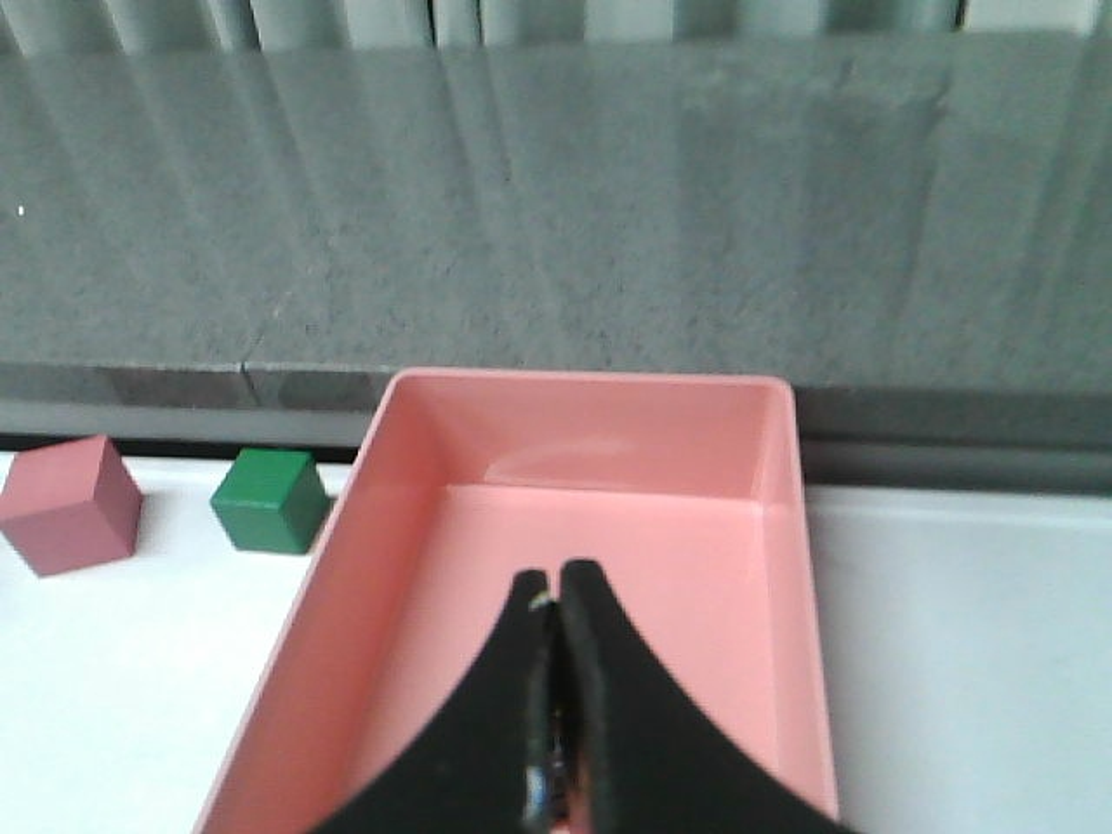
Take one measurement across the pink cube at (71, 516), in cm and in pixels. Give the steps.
Physical size ≈ 8.1 cm
Edges: (55, 444), (83, 566)
Size in the image = √((83 − 55)² + (566 − 444)²) = 125 px
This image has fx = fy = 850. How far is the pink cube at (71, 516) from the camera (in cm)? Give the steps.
Depth = focal length × physical size / size in the image = 850 × 8.1 / 125 = 55.1 cm
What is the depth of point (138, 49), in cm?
108.5
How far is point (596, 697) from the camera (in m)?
0.08
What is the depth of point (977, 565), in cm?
51.2
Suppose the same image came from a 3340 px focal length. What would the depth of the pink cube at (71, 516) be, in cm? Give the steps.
Depth = focal length × physical size / size in the image = 3340 × 8.1 / 125 = 216.4 cm
